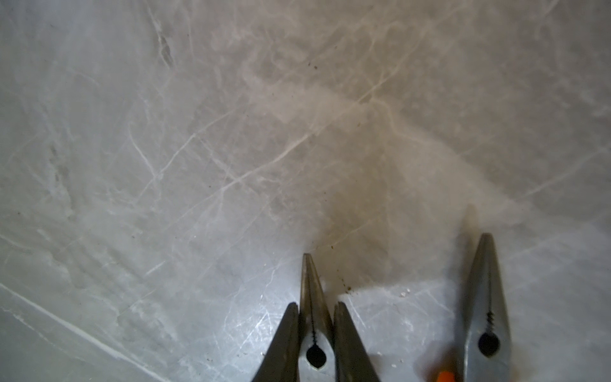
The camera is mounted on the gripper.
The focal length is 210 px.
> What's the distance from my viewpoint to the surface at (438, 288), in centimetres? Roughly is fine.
10 cm
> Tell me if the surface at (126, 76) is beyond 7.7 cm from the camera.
yes
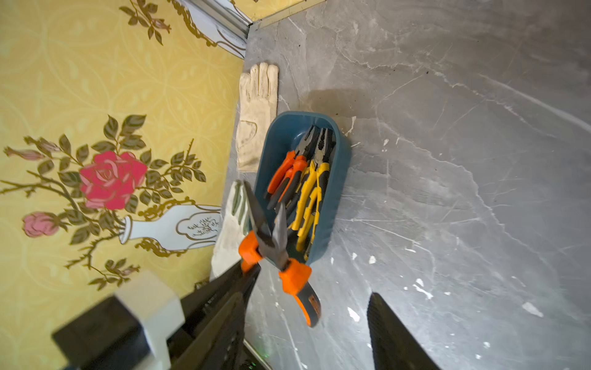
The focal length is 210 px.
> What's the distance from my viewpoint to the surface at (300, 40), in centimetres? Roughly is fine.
44 cm
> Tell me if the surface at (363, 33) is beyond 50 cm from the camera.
no
